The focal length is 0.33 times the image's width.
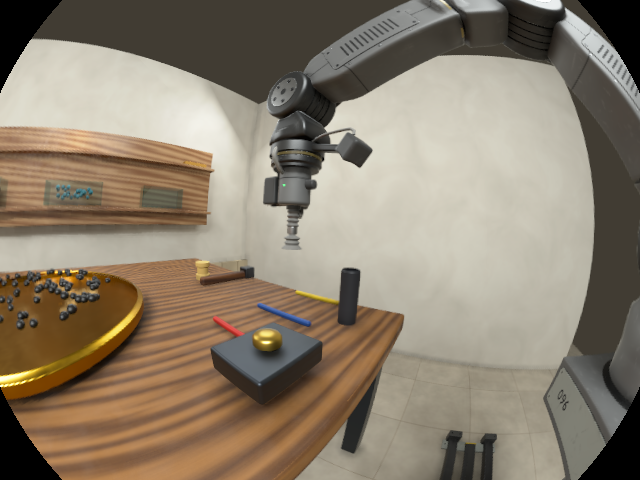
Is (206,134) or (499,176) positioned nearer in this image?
(499,176)

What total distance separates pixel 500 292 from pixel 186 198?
8.515 feet

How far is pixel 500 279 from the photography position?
3.499 ft

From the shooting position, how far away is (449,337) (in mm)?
1256

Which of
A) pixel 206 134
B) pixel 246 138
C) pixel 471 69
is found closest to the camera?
pixel 471 69

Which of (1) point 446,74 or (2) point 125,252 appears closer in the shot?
(1) point 446,74

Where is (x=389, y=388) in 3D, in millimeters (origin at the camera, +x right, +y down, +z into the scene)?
(438, 936, 1060)

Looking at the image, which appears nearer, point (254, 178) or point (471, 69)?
point (471, 69)

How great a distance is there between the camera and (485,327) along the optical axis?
3.635 ft

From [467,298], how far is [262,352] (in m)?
1.469

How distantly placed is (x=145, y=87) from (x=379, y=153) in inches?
87.25

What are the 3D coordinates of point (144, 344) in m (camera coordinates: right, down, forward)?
(-0.372, 0.222, 0.302)

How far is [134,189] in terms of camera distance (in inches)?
46.34

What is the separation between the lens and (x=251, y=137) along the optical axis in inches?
90.49

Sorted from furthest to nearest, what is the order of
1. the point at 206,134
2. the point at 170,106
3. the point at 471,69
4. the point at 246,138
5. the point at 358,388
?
the point at 246,138 → the point at 206,134 → the point at 170,106 → the point at 471,69 → the point at 358,388

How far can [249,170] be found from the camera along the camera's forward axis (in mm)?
2352

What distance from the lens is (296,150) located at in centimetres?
22.4

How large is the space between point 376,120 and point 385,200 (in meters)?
0.689

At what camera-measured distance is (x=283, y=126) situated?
0.228 metres

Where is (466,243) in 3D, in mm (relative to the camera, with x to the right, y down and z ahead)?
(999, 24, 1209)

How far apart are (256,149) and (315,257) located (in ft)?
4.861

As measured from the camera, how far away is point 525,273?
0.955 m

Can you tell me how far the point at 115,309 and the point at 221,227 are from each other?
184.4 cm
